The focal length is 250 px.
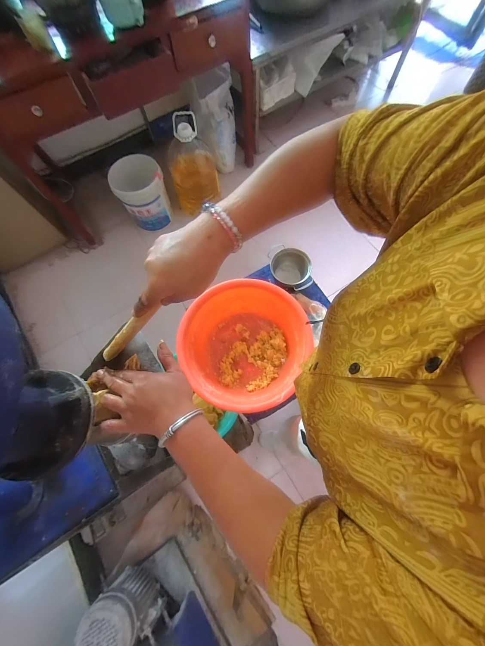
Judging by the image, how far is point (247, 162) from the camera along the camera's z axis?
2109 mm

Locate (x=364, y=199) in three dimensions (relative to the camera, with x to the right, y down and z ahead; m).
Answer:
(0.142, -0.143, 0.297)

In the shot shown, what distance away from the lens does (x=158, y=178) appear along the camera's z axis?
1.47 m

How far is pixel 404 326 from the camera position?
0.710 feet

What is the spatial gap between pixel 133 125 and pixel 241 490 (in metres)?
2.23

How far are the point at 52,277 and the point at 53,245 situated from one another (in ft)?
0.64

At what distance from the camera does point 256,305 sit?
3.185 ft

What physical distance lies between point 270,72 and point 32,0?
118.6cm

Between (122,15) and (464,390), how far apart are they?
1633mm

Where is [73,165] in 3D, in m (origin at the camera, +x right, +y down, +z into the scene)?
(-1.162, -1.082, 1.771)

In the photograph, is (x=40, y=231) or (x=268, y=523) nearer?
(x=268, y=523)

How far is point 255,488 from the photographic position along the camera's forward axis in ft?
1.00

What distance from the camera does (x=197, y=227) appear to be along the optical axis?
0.29 m

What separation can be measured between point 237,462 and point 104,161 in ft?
7.55

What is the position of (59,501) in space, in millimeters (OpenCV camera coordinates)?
(-453, 441, 624)

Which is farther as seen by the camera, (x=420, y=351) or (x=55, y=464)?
(x=55, y=464)

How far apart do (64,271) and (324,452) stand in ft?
6.18

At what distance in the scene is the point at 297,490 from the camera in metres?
1.17

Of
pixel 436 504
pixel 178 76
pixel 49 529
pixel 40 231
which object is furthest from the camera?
pixel 40 231

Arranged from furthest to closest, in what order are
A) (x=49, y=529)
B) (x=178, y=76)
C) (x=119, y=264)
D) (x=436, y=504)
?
(x=119, y=264), (x=178, y=76), (x=49, y=529), (x=436, y=504)

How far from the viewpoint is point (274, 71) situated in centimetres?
156.4

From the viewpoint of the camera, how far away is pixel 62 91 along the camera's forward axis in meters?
1.03
